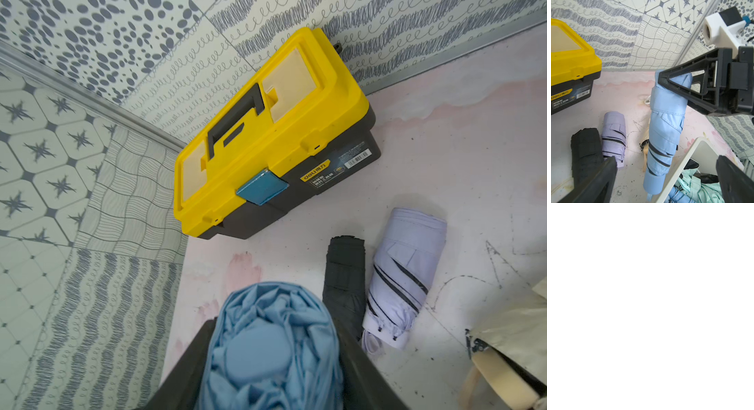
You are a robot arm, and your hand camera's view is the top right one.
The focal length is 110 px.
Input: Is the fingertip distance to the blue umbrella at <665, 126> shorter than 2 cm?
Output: No.
